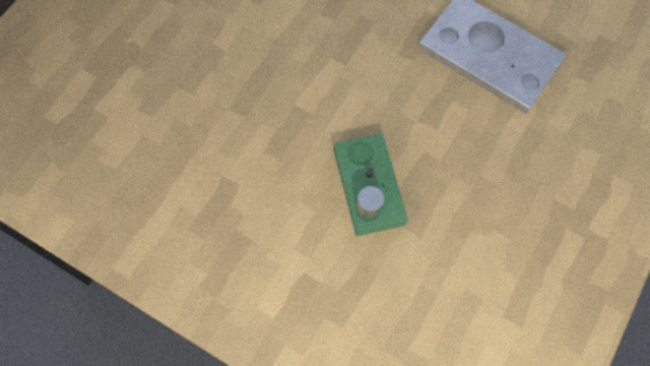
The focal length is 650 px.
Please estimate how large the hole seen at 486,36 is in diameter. About 5.3 cm
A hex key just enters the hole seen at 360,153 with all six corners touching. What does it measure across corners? About 3.4 cm
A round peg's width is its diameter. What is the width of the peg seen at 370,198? About 3.2 cm
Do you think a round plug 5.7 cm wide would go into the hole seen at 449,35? No
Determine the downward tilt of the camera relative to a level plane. About 69 degrees
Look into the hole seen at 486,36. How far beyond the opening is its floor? About 1.6 cm
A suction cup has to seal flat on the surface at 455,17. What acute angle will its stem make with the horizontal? About 90 degrees
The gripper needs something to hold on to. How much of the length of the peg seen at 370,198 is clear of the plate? About 4.3 cm
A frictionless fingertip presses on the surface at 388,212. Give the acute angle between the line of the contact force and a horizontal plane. About 90 degrees
